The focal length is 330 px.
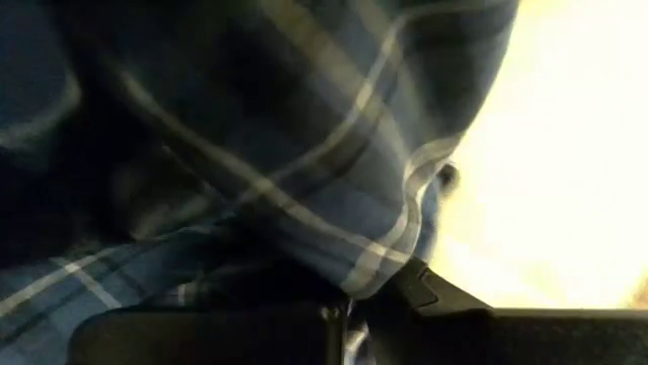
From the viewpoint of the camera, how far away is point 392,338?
0.222ft

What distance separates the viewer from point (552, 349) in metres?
0.036

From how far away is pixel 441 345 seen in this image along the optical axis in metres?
0.047

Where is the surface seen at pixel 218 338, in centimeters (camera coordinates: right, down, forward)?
(-1.1, 1.6, 3.4)

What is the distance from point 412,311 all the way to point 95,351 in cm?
4.6

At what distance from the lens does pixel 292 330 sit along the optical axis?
0.034 metres

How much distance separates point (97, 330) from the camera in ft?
0.109

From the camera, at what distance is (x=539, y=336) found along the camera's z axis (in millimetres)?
35

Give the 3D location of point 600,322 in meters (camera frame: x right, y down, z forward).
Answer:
(0.029, 0.015, 0.035)

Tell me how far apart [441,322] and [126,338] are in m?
0.040

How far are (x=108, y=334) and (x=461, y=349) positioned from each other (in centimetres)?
4.1

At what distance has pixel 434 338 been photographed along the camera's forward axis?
0.049 m

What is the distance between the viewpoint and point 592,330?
0.035 m

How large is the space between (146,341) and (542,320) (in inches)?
1.65

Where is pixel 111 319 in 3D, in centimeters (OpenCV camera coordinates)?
(-2.2, 1.4, 3.3)

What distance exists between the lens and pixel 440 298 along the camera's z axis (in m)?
0.060
